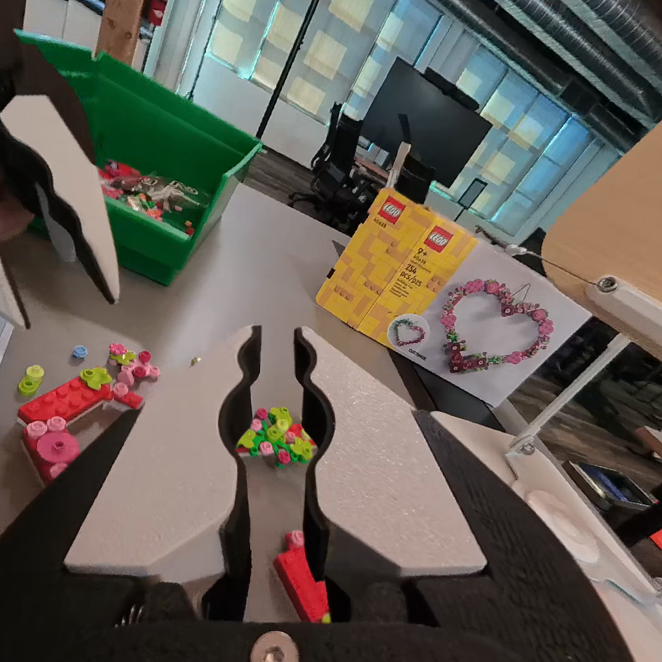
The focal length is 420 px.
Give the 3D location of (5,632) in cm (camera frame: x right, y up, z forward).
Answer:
(-4.4, -4.0, 4.8)

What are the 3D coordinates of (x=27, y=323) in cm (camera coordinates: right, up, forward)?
(-11.8, 0.3, 15.0)

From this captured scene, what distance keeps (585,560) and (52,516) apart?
1.217 ft

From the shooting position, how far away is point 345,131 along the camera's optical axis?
138.52 inches

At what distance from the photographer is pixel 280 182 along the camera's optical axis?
5.115 m

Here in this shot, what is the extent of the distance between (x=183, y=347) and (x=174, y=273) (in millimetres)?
77

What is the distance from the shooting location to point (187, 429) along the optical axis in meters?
0.086

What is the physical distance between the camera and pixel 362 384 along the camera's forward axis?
105 millimetres

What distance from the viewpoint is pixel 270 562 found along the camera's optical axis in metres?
0.186

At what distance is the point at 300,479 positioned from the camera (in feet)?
0.795

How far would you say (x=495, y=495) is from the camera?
7.7 cm

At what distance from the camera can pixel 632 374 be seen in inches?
145.58

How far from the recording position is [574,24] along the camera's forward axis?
201.56 inches

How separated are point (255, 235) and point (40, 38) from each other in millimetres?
289

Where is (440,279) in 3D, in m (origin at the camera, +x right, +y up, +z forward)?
(0.107, 0.049, 0.452)
